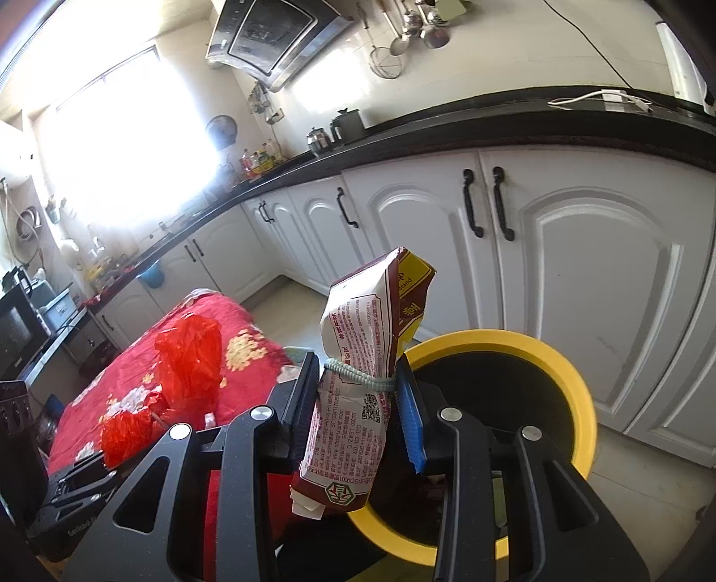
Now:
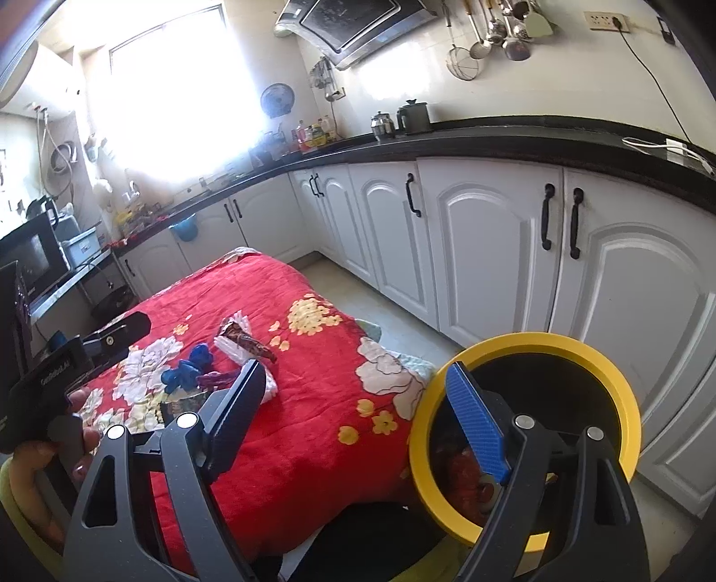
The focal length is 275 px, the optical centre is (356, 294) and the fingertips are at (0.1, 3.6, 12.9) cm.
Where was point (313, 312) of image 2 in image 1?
[243, 348]
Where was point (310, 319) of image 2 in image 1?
[240, 355]
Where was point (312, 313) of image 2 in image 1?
[242, 349]
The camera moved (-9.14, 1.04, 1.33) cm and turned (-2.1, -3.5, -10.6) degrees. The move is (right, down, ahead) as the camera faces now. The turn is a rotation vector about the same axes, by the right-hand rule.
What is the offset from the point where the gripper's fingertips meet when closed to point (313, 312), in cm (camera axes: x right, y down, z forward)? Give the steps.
In image 1: (243, 348)
Lens distortion: too large to triangulate
Estimated depth ≈ 36.4 cm
Right of the camera = (x - centre x) · depth / focal length = (313 - 356) · 36.4 / 275 = -5.7 cm
Down from the camera = (y - centre y) · depth / focal length = (312 - 294) · 36.4 / 275 = 2.4 cm
Offset = (right, down, depth) - fingertips = (-5.7, 2.4, 36.4) - (0.1, 3.6, 12.9) = (-5.8, -1.2, 23.5) cm
Between the fingers? no
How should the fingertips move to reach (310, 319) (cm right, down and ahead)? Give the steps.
In image 1: (240, 355)
Lens distortion: too large to triangulate
Estimated depth ≈ 35.3 cm
Right of the camera = (x - centre x) · depth / focal length = (310 - 356) · 35.3 / 275 = -5.9 cm
Down from the camera = (y - centre y) · depth / focal length = (319 - 294) · 35.3 / 275 = 3.2 cm
Offset = (right, down, depth) - fingertips = (-5.9, 3.2, 35.3) - (0.1, 3.6, 12.9) = (-6.0, -0.4, 22.4) cm
Between the fingers? no
